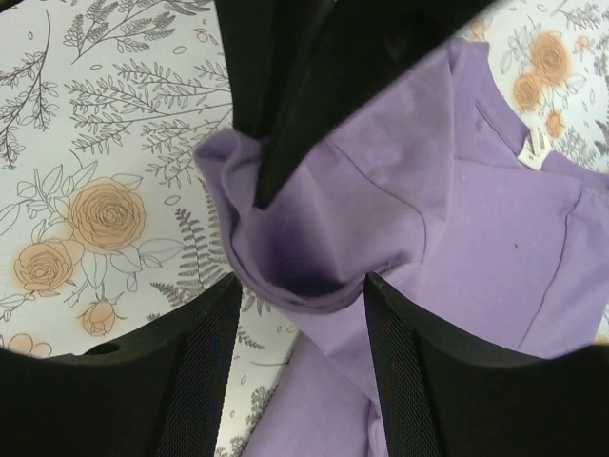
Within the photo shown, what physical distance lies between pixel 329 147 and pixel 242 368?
15.0 centimetres

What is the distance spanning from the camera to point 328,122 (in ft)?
0.263

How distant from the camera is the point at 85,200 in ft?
0.671

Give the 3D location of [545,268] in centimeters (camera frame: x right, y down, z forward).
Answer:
(20.1, 3.0, 30.9)

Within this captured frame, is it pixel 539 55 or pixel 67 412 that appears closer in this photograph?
pixel 67 412

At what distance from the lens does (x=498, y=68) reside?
297mm

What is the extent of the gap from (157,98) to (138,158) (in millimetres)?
37

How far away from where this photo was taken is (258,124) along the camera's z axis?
0.091 meters

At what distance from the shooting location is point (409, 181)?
24.2 centimetres

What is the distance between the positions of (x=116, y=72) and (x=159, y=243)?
0.100m

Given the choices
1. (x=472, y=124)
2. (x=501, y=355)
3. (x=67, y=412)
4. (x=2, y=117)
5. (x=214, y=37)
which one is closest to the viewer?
(x=67, y=412)

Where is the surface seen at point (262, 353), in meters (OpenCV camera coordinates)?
(-0.027, 0.075, 0.232)

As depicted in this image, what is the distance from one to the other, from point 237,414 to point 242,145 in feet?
0.619

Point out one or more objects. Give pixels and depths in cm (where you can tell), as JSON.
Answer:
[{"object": "small white neck tag", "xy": [533, 148], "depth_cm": 30.7}, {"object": "t-shirt", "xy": [295, 276]}]

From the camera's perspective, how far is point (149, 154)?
0.216 meters

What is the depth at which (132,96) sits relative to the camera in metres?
0.213

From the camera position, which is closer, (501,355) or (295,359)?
(501,355)

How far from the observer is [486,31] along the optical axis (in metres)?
0.294
